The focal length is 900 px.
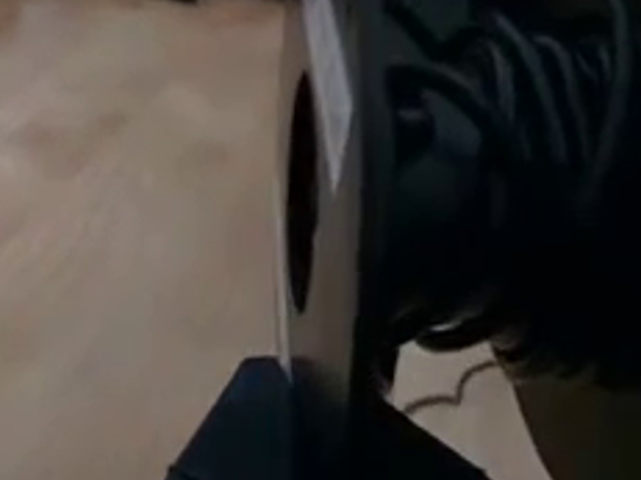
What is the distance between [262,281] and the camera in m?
0.308

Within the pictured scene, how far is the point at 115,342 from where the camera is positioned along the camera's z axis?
25.1cm

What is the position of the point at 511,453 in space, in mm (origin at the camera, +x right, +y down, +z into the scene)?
(59, 67, 287)

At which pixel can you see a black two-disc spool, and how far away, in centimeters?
(553,181), 10.8 centimeters

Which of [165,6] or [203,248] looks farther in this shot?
[165,6]

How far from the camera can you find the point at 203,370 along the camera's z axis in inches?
10.17

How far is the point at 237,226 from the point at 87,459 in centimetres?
13.5

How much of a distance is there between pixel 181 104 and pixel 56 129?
7.4cm

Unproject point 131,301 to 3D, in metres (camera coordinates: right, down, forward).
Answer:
(-0.058, 0.019, 0.270)

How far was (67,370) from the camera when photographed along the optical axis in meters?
0.235

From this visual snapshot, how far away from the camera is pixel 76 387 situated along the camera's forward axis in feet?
0.760

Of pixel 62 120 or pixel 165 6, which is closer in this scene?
pixel 62 120

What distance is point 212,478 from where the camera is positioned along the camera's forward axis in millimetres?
73

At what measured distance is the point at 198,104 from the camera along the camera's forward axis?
40.6cm

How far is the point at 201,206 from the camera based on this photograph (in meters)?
0.334

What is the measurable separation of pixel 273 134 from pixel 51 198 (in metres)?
0.137
